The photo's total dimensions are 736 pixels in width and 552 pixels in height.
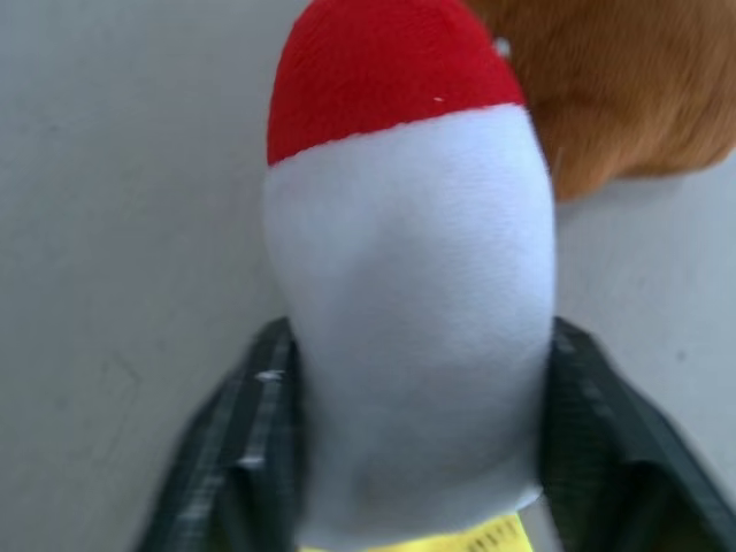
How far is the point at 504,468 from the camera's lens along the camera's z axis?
0.08 metres

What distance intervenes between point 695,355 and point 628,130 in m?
0.07

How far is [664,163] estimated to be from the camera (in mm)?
142

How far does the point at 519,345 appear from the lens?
0.07 metres

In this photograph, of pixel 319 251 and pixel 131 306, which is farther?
pixel 131 306

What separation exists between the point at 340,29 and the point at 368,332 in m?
0.05

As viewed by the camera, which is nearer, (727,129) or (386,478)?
(386,478)

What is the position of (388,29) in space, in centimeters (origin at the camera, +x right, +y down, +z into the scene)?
(0.4, -4.0, 7.3)

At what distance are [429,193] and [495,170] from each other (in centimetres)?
1.2

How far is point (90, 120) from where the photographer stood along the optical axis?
0.367 ft

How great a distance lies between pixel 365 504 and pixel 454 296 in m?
0.04

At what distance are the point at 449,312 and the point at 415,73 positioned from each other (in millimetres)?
38

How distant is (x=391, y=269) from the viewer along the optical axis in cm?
6.8

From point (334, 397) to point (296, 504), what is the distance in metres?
0.02

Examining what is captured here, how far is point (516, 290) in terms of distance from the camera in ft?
0.23

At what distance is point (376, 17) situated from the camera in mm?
73

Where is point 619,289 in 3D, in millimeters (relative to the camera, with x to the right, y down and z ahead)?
(79, 4, 139)

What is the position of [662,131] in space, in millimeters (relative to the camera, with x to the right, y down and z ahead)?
(82, -39, 122)

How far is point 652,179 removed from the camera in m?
0.15

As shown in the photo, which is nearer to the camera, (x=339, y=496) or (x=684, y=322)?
(x=339, y=496)

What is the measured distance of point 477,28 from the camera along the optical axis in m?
0.08
